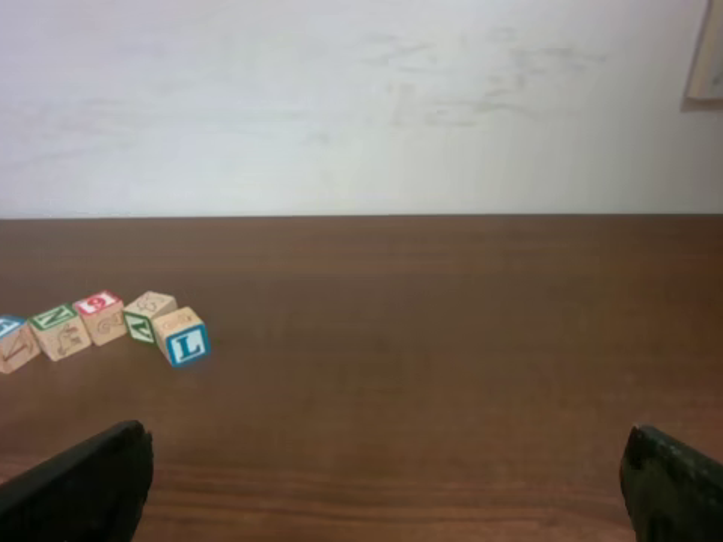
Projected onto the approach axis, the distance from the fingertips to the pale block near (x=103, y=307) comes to 28.1 cm.
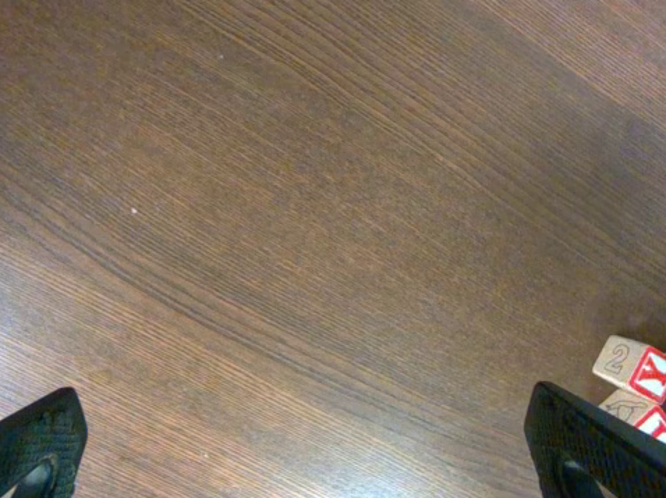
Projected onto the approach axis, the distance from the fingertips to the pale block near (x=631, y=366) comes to 15.6 cm.
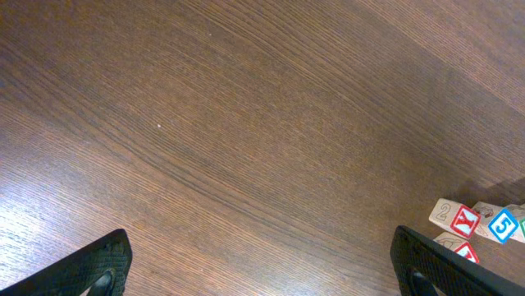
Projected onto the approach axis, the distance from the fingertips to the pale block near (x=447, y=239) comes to 15.8 cm.
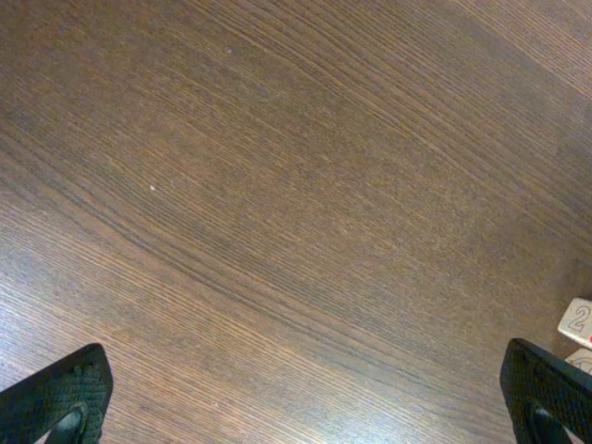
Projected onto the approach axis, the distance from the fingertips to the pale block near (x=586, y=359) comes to 15.8 cm.
